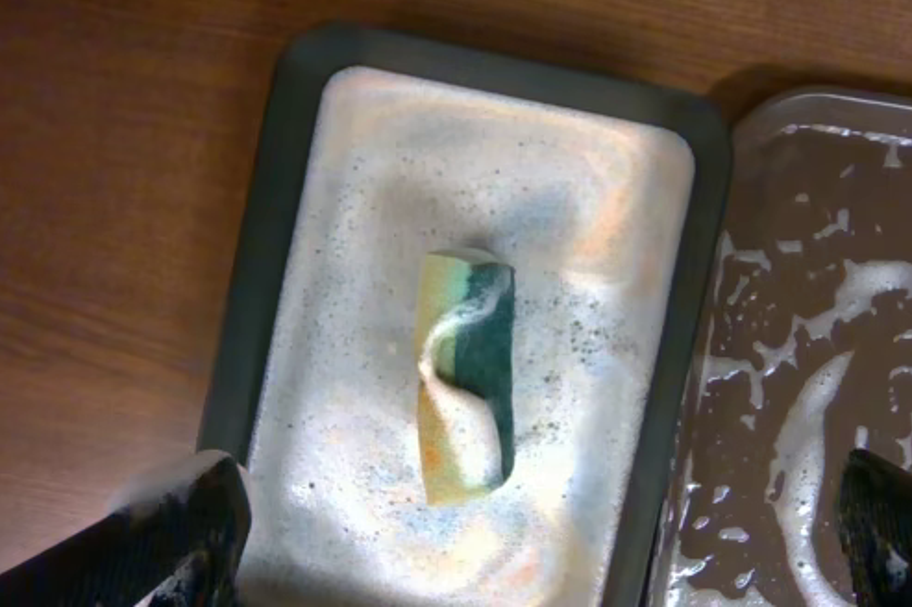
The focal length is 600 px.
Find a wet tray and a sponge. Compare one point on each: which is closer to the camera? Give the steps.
Wet tray: pixel (443, 147), depth ≈ 27.5 cm
Sponge: pixel (467, 282), depth ≈ 23.0 cm
Compare the depths: 23.0 < 27.5
Closer to the camera: sponge
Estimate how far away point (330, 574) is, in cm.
27.7
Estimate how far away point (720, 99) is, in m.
0.281
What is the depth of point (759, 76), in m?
0.281
